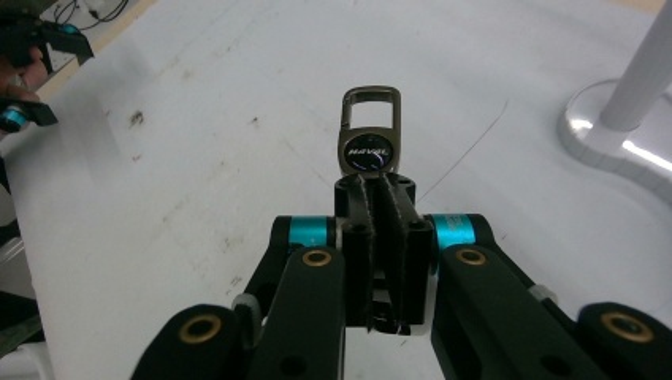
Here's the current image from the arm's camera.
Input: Measure point column 68, row 262 to the white peg stand seen at column 644, row 75, straight line.
[a] 31.8 in
[b] 103.0 in
[c] 17.6 in
[d] 57.2 in
Output: c
Input: What's the distance to point column 649, row 116 from the camera position?
[a] 14.1 in
[b] 8.0 in
Output: b
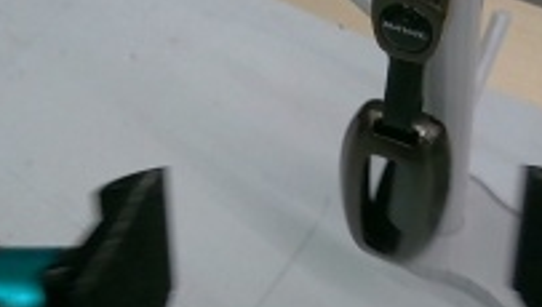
Input: Measure point column 238, row 62 to the key clip seen at column 399, row 180, straight line.
[a] 20.4 in
[b] 8.6 in
[c] 13.3 in
[d] 5.6 in
Output: b
Input: What's the distance to the key clip seen at column 399, row 180 from the camera position?
[a] 7.9 in
[b] 14.2 in
Output: a
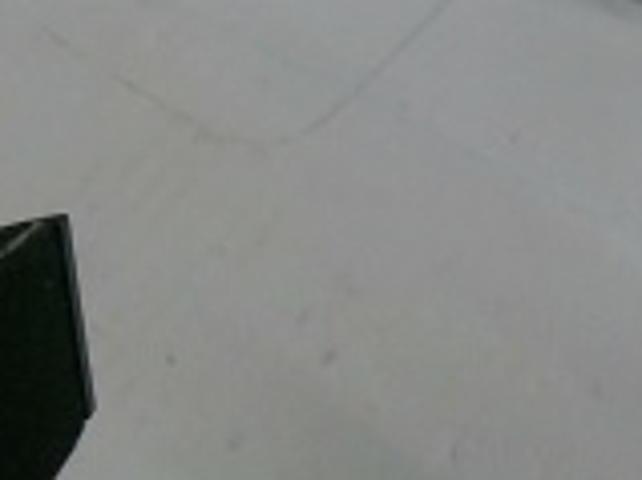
Input: Measure point column 397, row 244 to point column 111, row 26, straight line.
[a] 5.9 in
[b] 12.9 in
Output: a
Input: What's the distance to point column 111, row 26 from the camera position?
[a] 7.5 in
[b] 13.0 in
Output: b
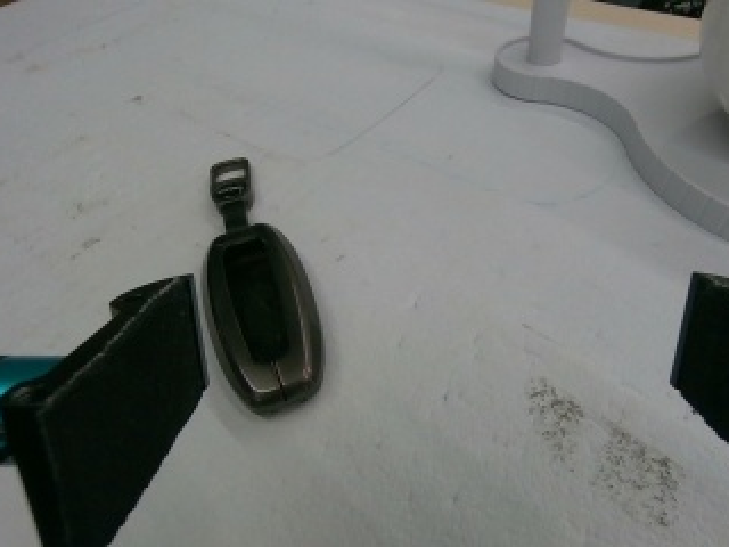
Input: Measure the key fob seen at column 260, row 317 to point column 566, row 192, straight line.
[a] 3.2 in
[b] 6.0 in
Output: b
Input: What's the distance to point column 566, row 192 from the camera position?
[a] 9.2 in
[b] 17.9 in
Output: a
